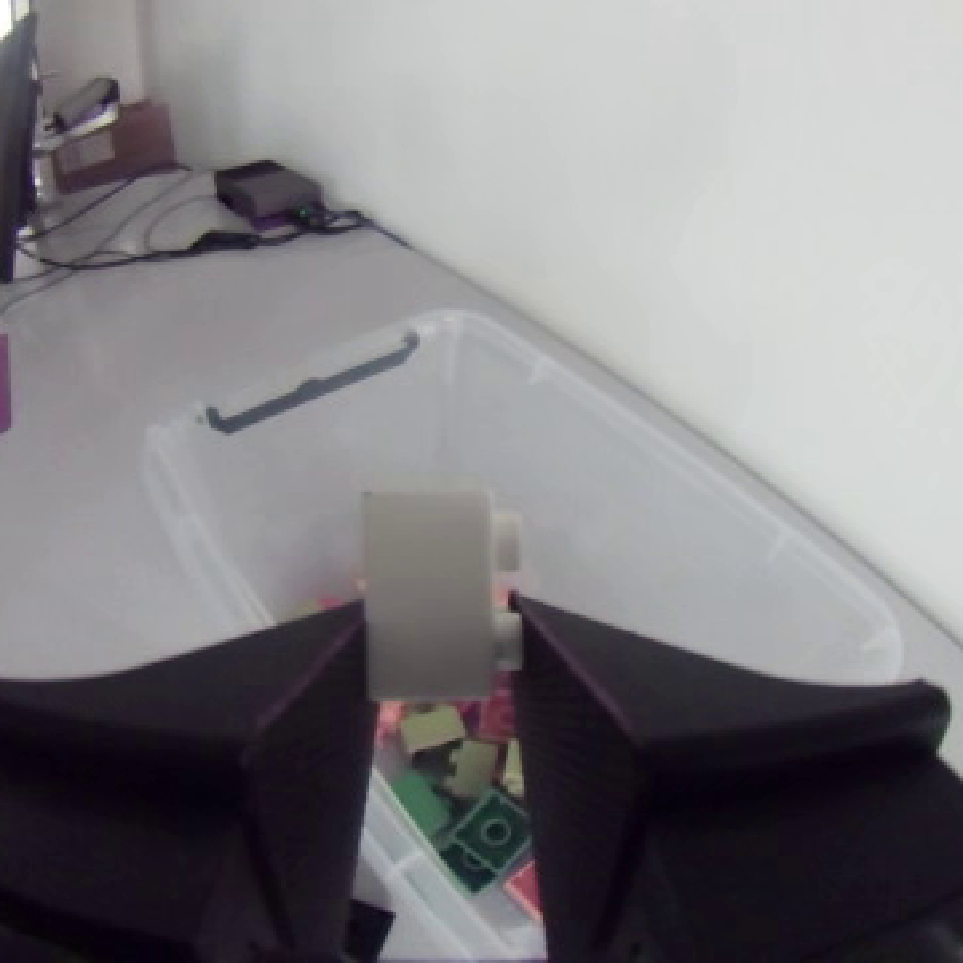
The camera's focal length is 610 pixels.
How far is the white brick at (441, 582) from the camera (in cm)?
10.6
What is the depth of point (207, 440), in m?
0.268
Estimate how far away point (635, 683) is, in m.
0.061
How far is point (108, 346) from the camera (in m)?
0.627
